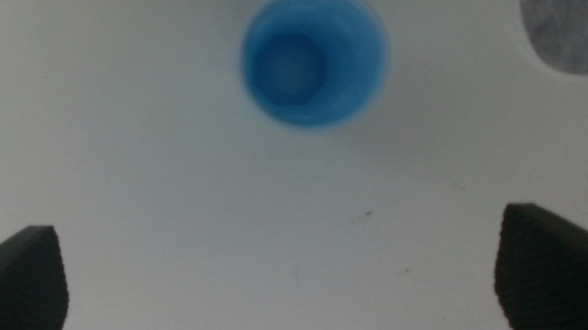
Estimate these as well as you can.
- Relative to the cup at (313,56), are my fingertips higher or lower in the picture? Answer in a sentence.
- The fingertips are lower in the picture.
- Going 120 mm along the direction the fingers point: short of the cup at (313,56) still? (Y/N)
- Y
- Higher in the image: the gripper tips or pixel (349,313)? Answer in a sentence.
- The gripper tips are higher in the image.
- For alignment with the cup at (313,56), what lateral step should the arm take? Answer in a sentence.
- Relative to the jaws, the side-to-side position of the cup at (313,56) is 31 mm right.
